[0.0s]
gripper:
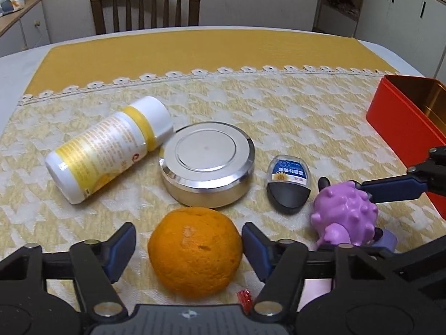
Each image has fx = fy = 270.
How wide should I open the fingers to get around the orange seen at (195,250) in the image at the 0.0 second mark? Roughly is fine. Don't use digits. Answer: Five centimetres.
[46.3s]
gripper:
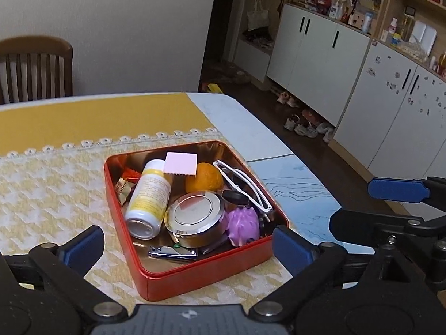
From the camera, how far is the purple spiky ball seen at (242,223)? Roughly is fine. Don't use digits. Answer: Thirty-one centimetres.
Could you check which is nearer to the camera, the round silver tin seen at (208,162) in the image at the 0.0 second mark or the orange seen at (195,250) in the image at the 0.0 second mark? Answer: The orange.
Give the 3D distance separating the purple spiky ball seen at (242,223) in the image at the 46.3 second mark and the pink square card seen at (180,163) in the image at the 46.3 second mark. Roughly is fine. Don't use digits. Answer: Eleven centimetres.
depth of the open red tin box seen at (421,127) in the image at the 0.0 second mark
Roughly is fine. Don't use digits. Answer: Twenty-one centimetres.
